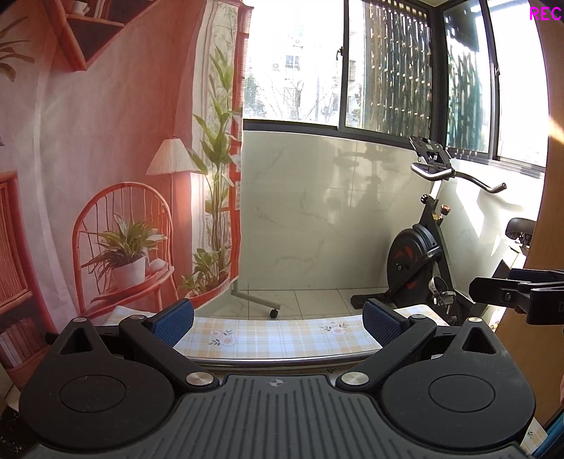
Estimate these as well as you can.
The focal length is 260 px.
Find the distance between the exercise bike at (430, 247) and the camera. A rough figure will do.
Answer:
1.17m
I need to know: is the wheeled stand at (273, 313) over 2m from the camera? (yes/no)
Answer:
no
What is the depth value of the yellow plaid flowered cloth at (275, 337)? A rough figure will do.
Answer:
0.58m
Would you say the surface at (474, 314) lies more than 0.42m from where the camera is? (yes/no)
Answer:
yes
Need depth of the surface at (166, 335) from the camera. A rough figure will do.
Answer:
0.10m
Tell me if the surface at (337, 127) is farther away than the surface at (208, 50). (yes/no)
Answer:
yes
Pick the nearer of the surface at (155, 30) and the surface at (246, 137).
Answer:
the surface at (155, 30)
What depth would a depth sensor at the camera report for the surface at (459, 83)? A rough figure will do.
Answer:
1.23m
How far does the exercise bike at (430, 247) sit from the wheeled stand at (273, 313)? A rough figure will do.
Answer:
0.91m
